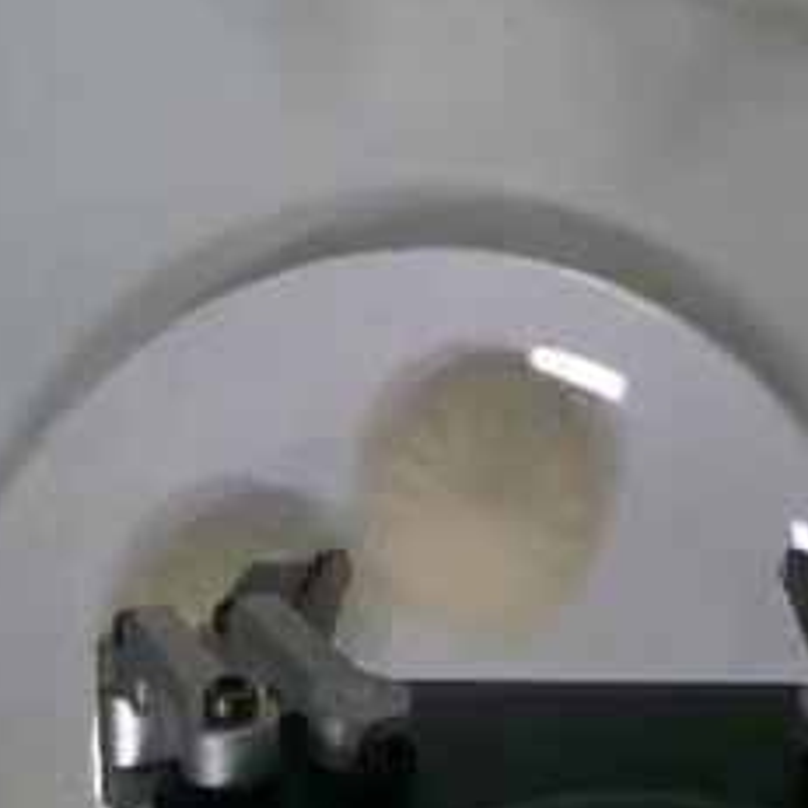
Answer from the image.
(1) Looking at the picture, what's the actual width of the baozi near <484, 477>? Use centimeters. Tell me briefly.
Solution: Something like 8.6 centimeters.
(2) how far between the baozi near <484, 477> and the plate near <89, 459>
Use centimeters. Tell me briefly.
Solution: I get 12.8 centimeters.
